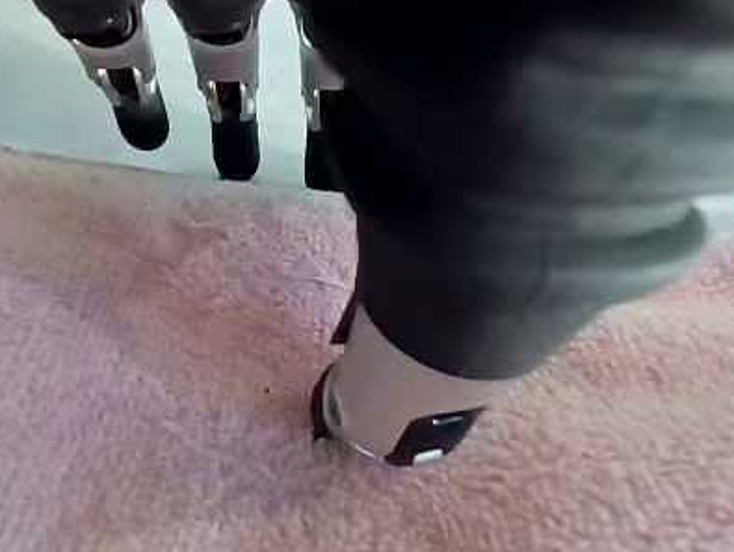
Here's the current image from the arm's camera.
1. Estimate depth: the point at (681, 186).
approx. 0.058 m
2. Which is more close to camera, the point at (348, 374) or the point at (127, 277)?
the point at (348, 374)
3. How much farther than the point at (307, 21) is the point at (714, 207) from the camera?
approx. 0.105 m
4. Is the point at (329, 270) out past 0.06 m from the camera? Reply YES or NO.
YES
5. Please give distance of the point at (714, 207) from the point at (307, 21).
approx. 0.148 m
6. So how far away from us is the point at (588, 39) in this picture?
approx. 0.048 m
